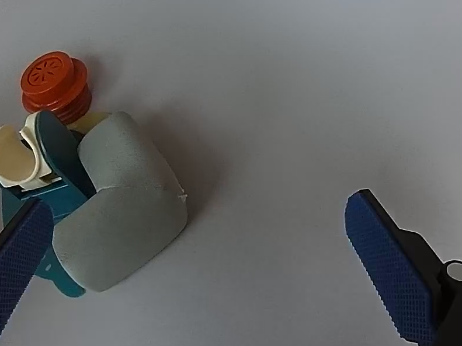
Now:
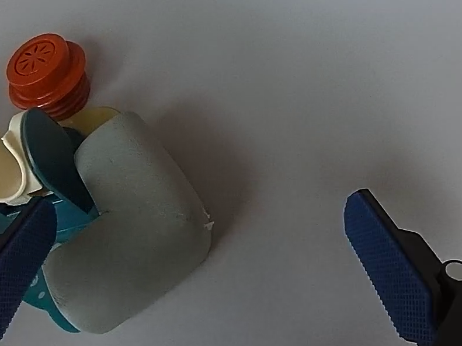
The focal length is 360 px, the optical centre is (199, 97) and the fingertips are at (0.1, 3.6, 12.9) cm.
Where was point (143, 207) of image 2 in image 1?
[130, 183]
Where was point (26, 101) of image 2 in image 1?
[37, 107]
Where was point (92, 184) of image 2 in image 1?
[91, 168]
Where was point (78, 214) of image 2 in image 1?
[79, 196]
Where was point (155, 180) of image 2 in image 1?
[139, 162]
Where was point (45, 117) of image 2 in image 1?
[54, 118]
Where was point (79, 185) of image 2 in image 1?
[81, 171]
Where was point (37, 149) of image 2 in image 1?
[47, 141]
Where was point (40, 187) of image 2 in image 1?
[49, 171]
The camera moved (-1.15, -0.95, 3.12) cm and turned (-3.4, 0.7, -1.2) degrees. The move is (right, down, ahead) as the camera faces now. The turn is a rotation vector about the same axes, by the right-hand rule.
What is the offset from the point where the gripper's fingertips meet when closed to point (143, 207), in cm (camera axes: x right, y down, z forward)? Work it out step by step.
Match in image 1: (130, 183)
Lens distortion: small
Corrected for the turn = (130, 183) rotated by (3.4, -0.7, 1.2) degrees = (125, 159)
Parallax in y = 159 - 207 = -48 px
Pixels from centre = 159 - 97 = 62 px
Depth = (focal length * move down - pixels from centre * move ahead) / parallax = (360 * (-0.95) - 62 * 3.12) / (-48) = (-342 - 193.44) / (-48) = -535.44 / (-48) = 11.2 cm
Right of the camera = (x - centre x) * depth / focal length = (143 - 199) * 11.2 / 360 = -1.7 cm
Down from the camera = (y - centre y) * depth / focal length = (207 - 97) * 11.2 / 360 = 3.4 cm
Offset = (right, down, depth) - fingertips = (-1.7, 3.4, 11.2) - (0.1, 3.6, 12.9) = (-1.8, -0.2, -1.7) cm
Between the fingers? yes
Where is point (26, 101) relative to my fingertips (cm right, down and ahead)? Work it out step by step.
Match in image 1: (37, 107)
Lens distortion: noticeable, but triangulation still works here
Corrected for the turn = (37, 107) rotated by (3.4, -0.7, 1.2) degrees = (32, 82)
Parallax in y = 82 - 101 = -19 px
Pixels from centre = 82 - 97 = -15 px
Depth = (focal length * move down - pixels from centre * move ahead) / parallax = (360 * (-0.95) - (-15) * 3.12) / (-19) = (-342 - (-46.8)) / (-19) = -295.2 / (-19) = 15.5 cm
Right of the camera ≈ -8.1 cm
Down from the camera ≈ 0.2 cm
Offset = (right, down, depth) - fingertips = (-8.1, 0.2, 15.5) - (0.1, 3.6, 12.9) = (-8.2, -3.4, 2.6) cm
Between the fingers? no
